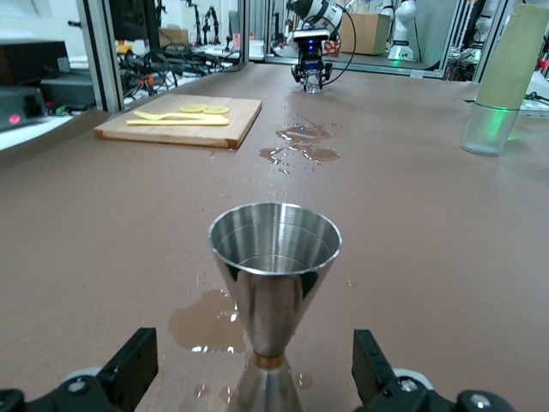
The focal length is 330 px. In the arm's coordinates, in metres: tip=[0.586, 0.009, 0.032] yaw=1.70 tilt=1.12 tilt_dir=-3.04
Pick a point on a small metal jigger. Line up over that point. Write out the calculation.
Small metal jigger: pixel (275, 249)
Where the gripper would land: (256, 335)
Error right in the image ≈ 0.008 m
Error up in the image ≈ 0.006 m
Image right, in the arm's axes = (cos(yaw), sin(yaw)) = (cos(1.70), sin(1.70)) = (-0.129, 0.992)
Image up, in the arm's axes = (-sin(yaw), cos(yaw)) = (-0.992, -0.129)
Move = error right · image right + error up · image up = 0.008 · (-0.129, 0.992) + 0.006 · (-0.992, -0.129) = (-0.007, 0.007) m
Goal = tip + move = (0.586, 0.009) + (-0.007, 0.007) = (0.579, 0.016) m
Distance to move = √((-0.007)² + 0.007²) = 0.010 m
Already lined up (within 0.02 m)? 0.010 < 0.02, so yes
